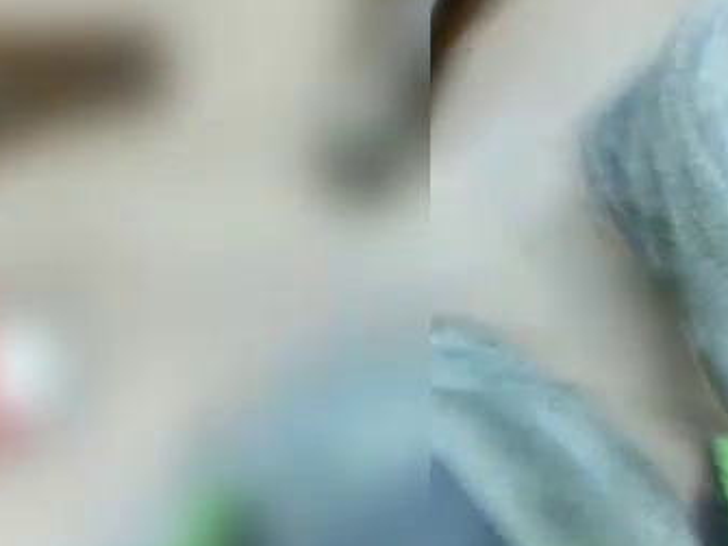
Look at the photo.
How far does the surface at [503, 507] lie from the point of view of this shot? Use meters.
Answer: 0.264 m
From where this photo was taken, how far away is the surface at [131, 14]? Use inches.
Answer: 12.0 in
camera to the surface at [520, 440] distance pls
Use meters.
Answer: 0.263 m
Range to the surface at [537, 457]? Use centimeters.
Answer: 26.1 cm
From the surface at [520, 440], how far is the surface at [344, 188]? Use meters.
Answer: 0.110 m
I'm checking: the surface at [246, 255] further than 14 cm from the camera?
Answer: yes
